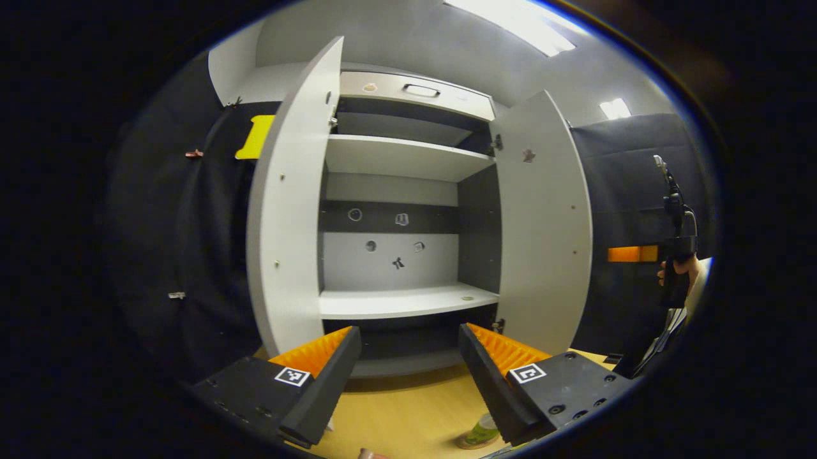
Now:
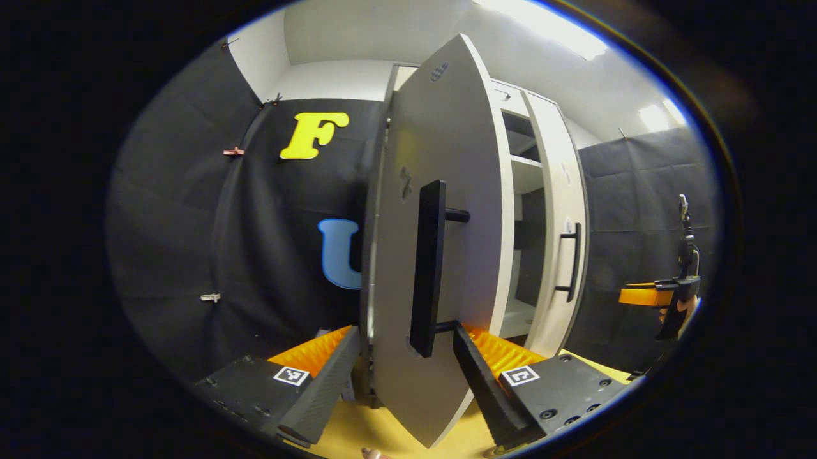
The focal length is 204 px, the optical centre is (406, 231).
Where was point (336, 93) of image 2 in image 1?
hidden
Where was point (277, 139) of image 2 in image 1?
[234, 141]
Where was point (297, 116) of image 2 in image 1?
[253, 118]
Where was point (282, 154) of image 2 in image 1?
[237, 155]
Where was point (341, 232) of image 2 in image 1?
hidden
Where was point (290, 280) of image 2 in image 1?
[245, 276]
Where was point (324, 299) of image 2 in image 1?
hidden
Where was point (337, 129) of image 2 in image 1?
hidden
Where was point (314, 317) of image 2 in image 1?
hidden
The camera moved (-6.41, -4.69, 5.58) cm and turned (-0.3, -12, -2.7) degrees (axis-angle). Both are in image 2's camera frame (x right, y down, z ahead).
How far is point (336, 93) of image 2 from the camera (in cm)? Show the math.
Match in image 1: hidden, so can't triangulate
Depth ≈ 85.1 cm
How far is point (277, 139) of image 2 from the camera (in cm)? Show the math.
Match in image 1: (234, 141)
Lens distortion: too large to triangulate
Depth ≈ 70.0 cm
